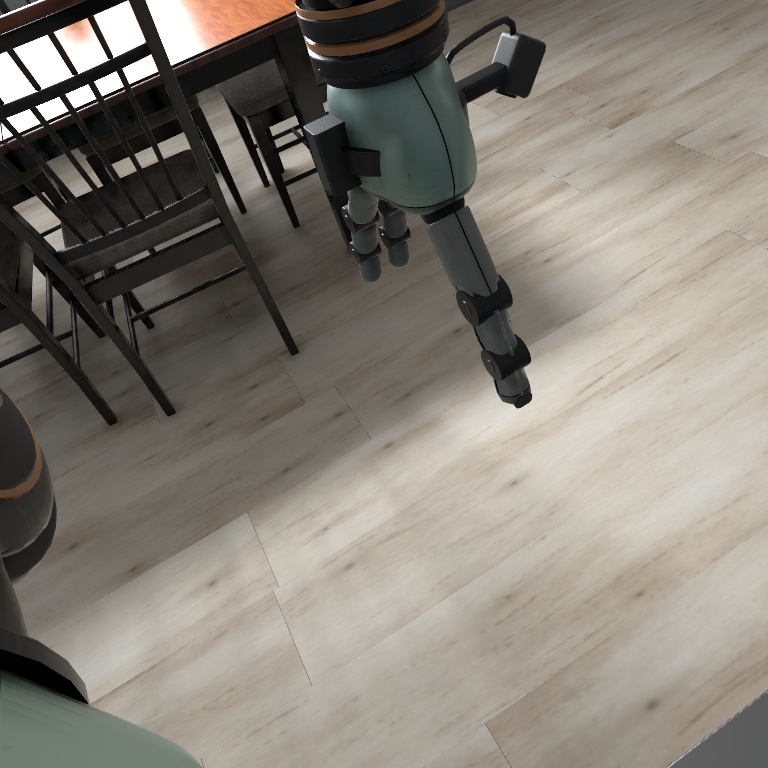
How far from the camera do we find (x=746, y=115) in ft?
6.577

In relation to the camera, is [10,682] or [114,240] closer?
[10,682]

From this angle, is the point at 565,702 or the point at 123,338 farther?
the point at 123,338

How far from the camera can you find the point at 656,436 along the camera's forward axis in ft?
4.262

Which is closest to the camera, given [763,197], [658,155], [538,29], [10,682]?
[10,682]

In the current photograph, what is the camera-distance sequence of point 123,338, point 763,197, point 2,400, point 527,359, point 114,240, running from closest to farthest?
point 2,400 → point 527,359 → point 114,240 → point 123,338 → point 763,197

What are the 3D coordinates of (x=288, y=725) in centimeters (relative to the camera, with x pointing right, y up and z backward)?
(-17.7, -63.2, -109.1)

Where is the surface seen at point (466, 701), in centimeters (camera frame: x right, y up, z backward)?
(14.7, -56.5, -104.8)

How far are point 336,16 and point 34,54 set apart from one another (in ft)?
6.520

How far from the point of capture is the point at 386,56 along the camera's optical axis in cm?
22.6

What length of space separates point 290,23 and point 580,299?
101.2 cm

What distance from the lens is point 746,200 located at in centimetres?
172.8

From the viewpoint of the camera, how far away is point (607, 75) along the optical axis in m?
2.413

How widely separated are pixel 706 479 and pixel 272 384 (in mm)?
1111

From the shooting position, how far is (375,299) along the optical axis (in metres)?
1.830

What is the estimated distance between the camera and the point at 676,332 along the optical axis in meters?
1.473

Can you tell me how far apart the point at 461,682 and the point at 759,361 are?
984mm

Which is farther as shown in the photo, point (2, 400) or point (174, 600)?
point (174, 600)

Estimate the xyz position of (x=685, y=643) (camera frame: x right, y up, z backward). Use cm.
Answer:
(52.6, -45.2, -102.7)

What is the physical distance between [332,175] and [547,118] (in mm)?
2337

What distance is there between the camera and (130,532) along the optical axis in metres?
1.466

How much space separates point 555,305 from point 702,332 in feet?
1.213

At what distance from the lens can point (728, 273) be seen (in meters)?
1.560
